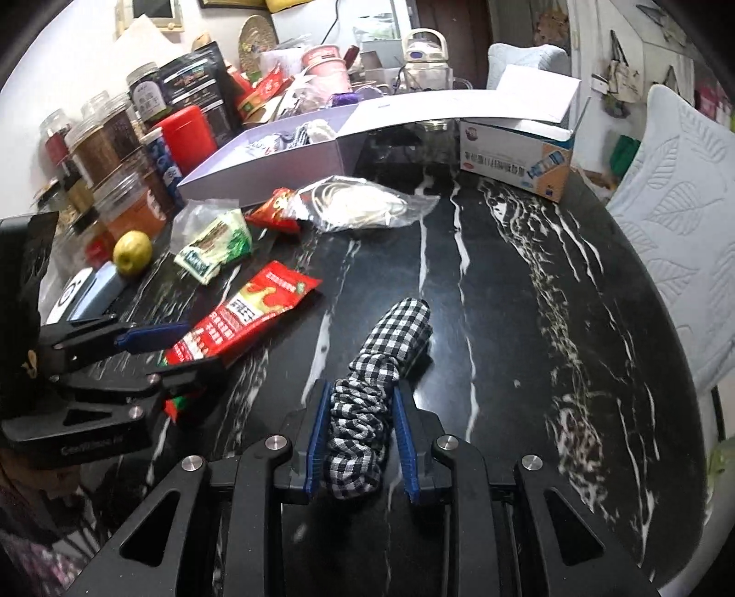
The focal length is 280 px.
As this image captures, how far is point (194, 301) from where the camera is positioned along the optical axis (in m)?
0.213

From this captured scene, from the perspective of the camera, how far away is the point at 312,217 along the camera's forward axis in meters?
0.229

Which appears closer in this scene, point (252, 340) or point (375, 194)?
point (252, 340)

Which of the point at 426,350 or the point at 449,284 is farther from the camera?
the point at 449,284

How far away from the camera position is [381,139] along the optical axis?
0.375 m

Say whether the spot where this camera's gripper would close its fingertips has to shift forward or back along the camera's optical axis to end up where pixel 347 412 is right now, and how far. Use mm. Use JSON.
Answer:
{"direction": "back", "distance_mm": 25}

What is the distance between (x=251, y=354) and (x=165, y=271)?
191 mm

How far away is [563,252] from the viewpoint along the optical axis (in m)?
0.176

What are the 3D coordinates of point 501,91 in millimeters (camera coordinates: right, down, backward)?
(210, -332, -287)

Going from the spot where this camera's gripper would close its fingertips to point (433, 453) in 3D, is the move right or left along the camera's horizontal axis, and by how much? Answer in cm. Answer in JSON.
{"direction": "right", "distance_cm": 2.0}

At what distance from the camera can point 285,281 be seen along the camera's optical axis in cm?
19.1

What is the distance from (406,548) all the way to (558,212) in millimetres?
282

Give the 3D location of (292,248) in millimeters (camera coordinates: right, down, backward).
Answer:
(-59, -54, -230)

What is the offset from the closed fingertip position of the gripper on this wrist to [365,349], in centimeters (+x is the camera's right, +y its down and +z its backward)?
(0.0, -2.0, 0.0)

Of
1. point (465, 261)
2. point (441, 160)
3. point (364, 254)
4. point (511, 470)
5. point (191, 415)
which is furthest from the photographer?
point (441, 160)

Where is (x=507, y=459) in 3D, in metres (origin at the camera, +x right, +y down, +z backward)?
(0.067, 0.067, -0.105)

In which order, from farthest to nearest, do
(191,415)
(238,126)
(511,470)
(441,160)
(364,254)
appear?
1. (238,126)
2. (441,160)
3. (364,254)
4. (191,415)
5. (511,470)

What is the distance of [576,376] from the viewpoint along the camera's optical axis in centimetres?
11.9

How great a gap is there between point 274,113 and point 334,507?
0.590m

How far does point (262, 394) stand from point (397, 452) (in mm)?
81

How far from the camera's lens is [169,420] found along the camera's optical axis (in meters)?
0.146

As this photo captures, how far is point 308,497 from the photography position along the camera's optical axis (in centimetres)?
6.3

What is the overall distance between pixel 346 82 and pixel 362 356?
54.7cm

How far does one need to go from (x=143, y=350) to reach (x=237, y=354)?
2.84 inches

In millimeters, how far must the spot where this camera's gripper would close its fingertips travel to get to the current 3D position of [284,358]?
58

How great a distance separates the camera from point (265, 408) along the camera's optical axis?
5.66 inches
